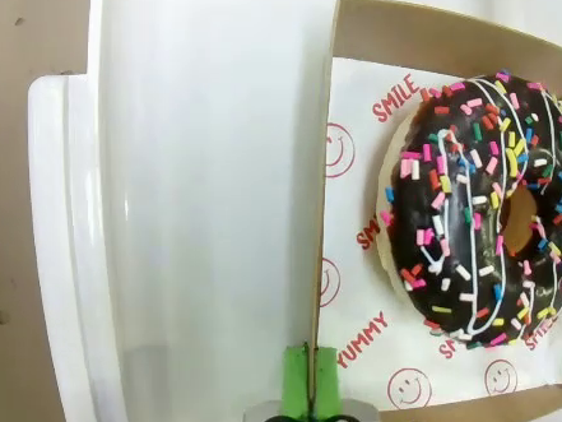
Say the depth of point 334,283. 16.4 cm.
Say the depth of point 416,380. 17.0 cm.
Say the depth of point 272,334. 16.0 cm.
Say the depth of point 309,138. 15.0 cm.
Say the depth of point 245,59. 14.4 cm.
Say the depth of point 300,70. 14.7 cm.
